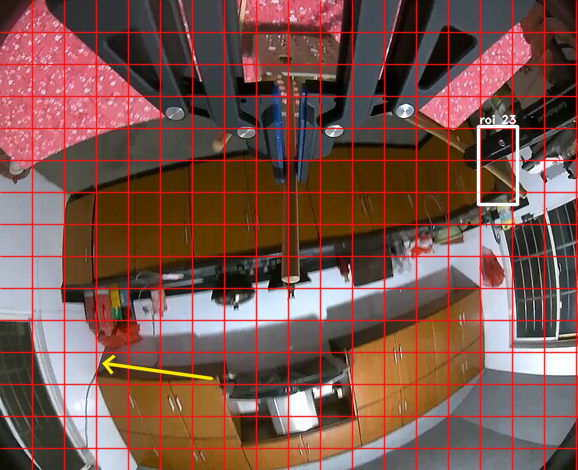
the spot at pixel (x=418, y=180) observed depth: 159 cm.
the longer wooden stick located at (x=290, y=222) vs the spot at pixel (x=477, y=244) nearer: The longer wooden stick located at (x=290, y=222).
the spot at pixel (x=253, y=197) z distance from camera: 137 cm.
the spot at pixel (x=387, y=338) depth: 146 cm.
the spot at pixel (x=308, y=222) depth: 138 cm.
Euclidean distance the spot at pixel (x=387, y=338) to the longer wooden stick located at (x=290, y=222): 172 cm.
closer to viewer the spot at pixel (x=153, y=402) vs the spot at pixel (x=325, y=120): The spot at pixel (x=325, y=120).
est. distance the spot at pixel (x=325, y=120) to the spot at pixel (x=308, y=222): 131 cm.
